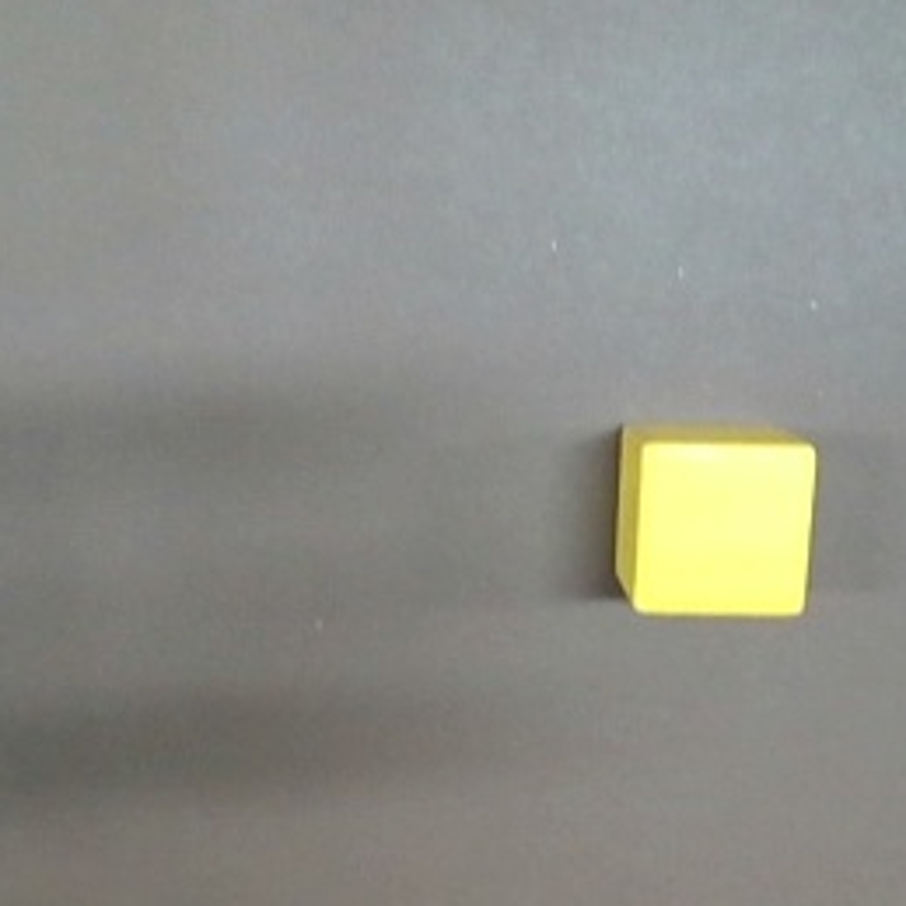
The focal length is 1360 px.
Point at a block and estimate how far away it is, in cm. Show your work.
Pixel: (718, 498)
Edges: (621, 518), (810, 524)
Size in the image = √((810 − 621)² + (524 − 518)²) = 189 px
Real size ≈ 5.3 cm
Distance from the camera = focal length × real size / size in the image = 1360 × 5.3 / 189 = 38.1 cm
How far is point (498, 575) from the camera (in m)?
0.43
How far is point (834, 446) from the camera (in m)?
0.42
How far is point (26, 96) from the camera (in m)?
0.39
